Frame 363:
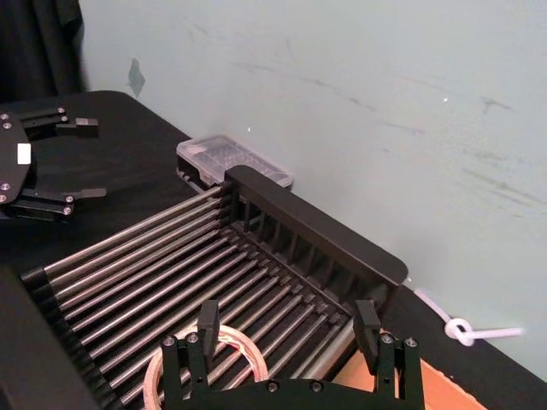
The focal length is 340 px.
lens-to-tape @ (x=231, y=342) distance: 29.3 cm
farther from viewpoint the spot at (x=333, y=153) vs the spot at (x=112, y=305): the spot at (x=333, y=153)
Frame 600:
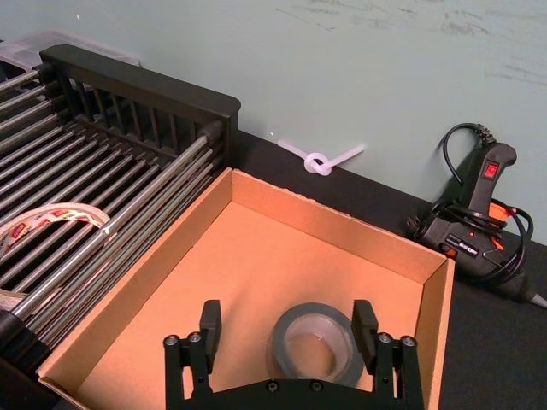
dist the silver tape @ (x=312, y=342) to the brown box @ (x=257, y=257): 8.3 cm
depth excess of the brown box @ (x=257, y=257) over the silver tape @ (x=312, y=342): 4.6 cm
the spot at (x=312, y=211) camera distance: 28.7 cm
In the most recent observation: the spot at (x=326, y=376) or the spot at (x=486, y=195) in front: the spot at (x=326, y=376)
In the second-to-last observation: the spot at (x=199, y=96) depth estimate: 55.8 cm
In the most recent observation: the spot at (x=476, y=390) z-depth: 22.7 cm
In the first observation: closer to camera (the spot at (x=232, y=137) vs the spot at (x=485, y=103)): the spot at (x=485, y=103)
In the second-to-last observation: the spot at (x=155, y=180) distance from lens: 49.4 cm
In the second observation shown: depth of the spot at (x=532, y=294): 26.5 cm
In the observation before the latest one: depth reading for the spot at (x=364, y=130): 35.8 cm
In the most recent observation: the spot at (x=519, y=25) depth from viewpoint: 22.9 cm
